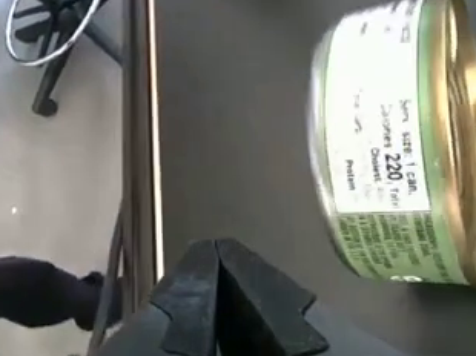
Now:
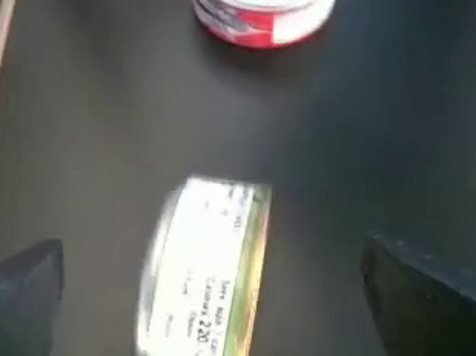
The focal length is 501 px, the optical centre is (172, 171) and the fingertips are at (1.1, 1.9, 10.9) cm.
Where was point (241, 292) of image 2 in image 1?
[429, 107]
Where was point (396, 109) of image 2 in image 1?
out of view
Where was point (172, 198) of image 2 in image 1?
[324, 43]
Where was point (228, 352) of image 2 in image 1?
[432, 183]
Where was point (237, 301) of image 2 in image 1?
[426, 120]
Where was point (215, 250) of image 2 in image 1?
[386, 68]
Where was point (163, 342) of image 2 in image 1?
[351, 196]
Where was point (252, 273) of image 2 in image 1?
[440, 84]
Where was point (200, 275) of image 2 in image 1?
[372, 105]
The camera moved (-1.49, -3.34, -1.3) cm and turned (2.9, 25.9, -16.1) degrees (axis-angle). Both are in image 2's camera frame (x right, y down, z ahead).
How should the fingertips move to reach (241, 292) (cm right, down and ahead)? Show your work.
Match in image 1: (429, 107)
Lens distortion: small
With the camera's turn undone = (429, 107) rotated by (-2.9, -25.9, 16.1) degrees = (188, 174)
Shift in y = 174 - 292 = -118 px
Pixels from centre = 174 - 171 = 3 px
Depth = (focal length × move down - pixels from centre × move ahead) / shift = (501 × (-3.34) - 3 × (-1.3)) / (-118) = (-1673.34 - (-3.9)) / (-118) = -1669.44 / (-118) = 14.1 cm
Right of the camera = (x - centre x) × depth / focal length = (241 - 172) × 14.1 / 501 = 1.9 cm
Down from the camera = (y - centre y) × depth / focal length = (292 - 171) × 14.1 / 501 = 3.4 cm
Offset = (right, down, depth) - fingertips = (1.9, 3.4, 14.1) - (1.1, 1.9, 10.9) = (0.8, 1.5, 3.2) cm
Between the fingers? no
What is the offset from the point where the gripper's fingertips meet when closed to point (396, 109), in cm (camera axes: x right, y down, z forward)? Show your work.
Match in image 1: out of view, so can't triangulate
Depth by eye ≈ 26.0 cm
Right of the camera ≈ 11.8 cm
Down from the camera ≈ -3.2 cm
Offset = (right, down, depth) - fingertips = (11.8, -3.2, 26.0) - (1.1, 1.9, 10.9) = (10.7, -5.1, 15.1) cm
Between the fingers? no
